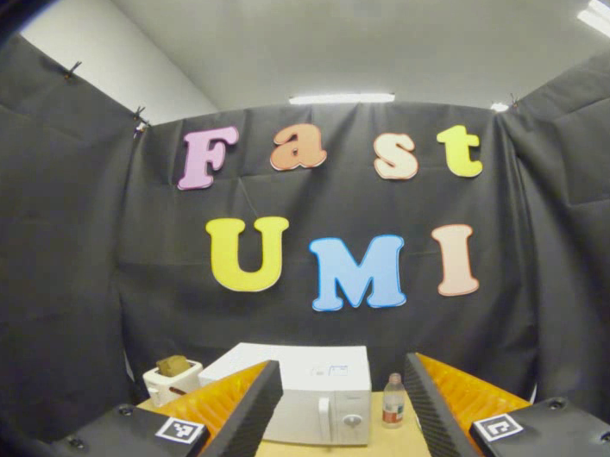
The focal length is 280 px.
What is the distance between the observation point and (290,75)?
246.9 cm

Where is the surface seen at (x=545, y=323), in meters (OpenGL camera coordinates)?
(0.892, -0.412, -0.675)

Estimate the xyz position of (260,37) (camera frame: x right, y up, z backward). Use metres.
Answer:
(-0.487, 1.987, -1.926)

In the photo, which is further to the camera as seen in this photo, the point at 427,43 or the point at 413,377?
the point at 427,43

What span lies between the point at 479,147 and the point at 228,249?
127.9 centimetres

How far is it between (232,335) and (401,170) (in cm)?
109.1

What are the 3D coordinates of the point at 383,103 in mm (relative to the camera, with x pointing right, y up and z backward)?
(366, 710, -1189)

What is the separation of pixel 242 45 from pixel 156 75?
0.885m

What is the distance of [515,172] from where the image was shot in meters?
0.979

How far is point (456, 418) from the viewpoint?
0.066 meters

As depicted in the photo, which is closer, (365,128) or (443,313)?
(443,313)

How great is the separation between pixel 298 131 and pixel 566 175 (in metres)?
1.169

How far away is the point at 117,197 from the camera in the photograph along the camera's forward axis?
1.147 metres

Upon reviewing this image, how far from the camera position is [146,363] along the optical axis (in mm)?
1001

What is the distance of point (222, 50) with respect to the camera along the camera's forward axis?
2.083 metres

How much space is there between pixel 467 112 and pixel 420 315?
1.154 metres

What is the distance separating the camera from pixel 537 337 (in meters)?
0.790

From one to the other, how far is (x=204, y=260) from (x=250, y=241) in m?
0.229

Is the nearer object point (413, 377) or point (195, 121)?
point (413, 377)

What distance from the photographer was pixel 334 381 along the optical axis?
56.8 centimetres

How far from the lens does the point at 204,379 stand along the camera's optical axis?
0.596 metres

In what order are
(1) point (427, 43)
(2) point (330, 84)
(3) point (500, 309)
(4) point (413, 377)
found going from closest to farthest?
(4) point (413, 377) < (3) point (500, 309) < (1) point (427, 43) < (2) point (330, 84)

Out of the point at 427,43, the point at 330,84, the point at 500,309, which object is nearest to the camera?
the point at 500,309
